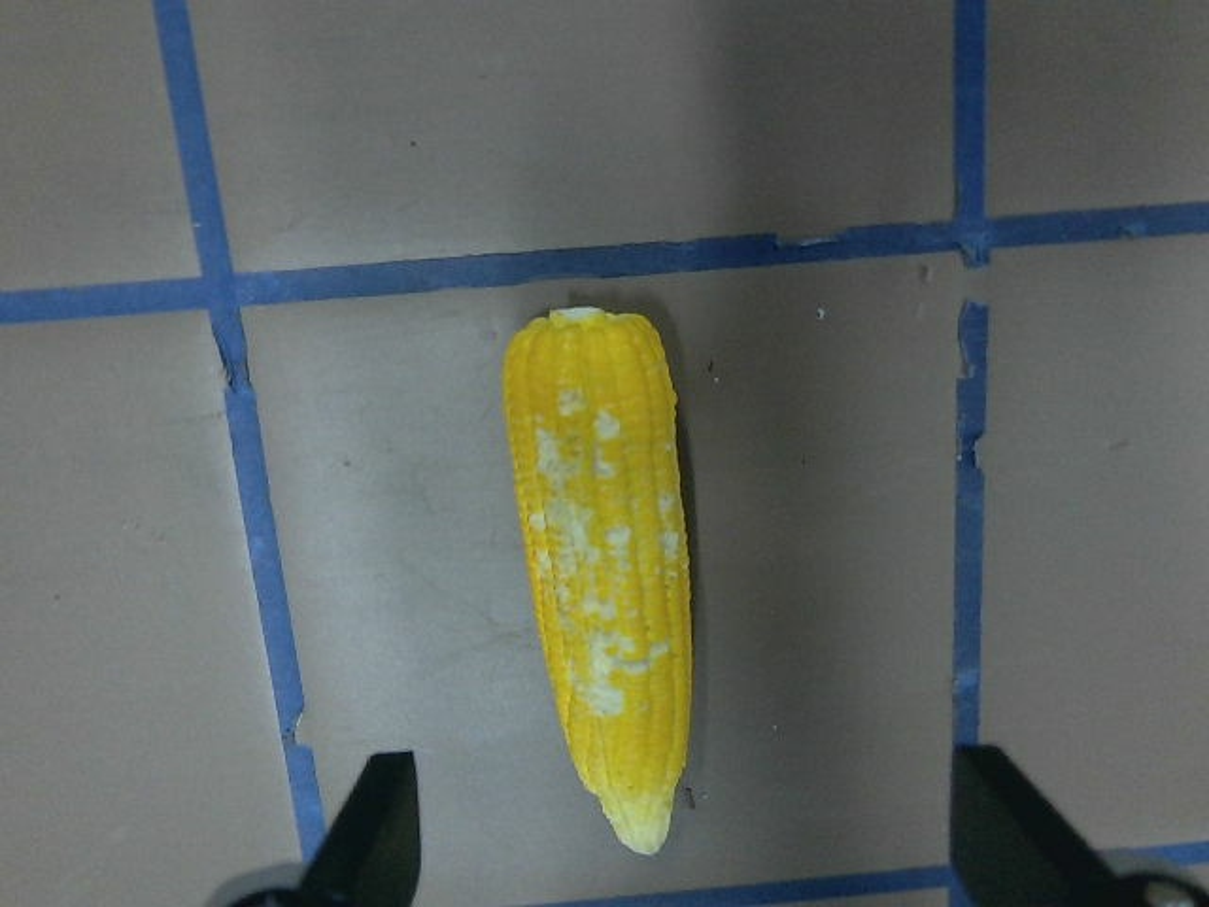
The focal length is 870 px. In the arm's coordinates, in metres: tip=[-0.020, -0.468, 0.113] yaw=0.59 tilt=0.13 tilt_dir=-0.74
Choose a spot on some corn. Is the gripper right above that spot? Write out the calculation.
Corn: pixel (595, 569)
Going straight down, the gripper lands at: (642, 584)
Gap right in the picture ≈ -0.013 m
Gap up in the picture ≈ 0.005 m
Picture right, in the arm's axes = (cos(yaw), sin(yaw)) = (cos(0.59), sin(0.59)) = (0.831, 0.556)
Picture up, in the arm's axes = (-sin(yaw), cos(yaw)) = (-0.556, 0.831)
Move = gap right × picture right + gap up × picture up = -0.013 × (0.831, 0.556) + 0.005 × (-0.556, 0.831) = (-0.014, -0.003) m
Target = tip + move = (-0.020, -0.468) + (-0.014, -0.003) = (-0.034, -0.471) m
Distance to move = √((-0.014)² + (-0.003)²) = 0.014 m
Lined up (within 0.02 m)? 0.014 < 0.02, so yes
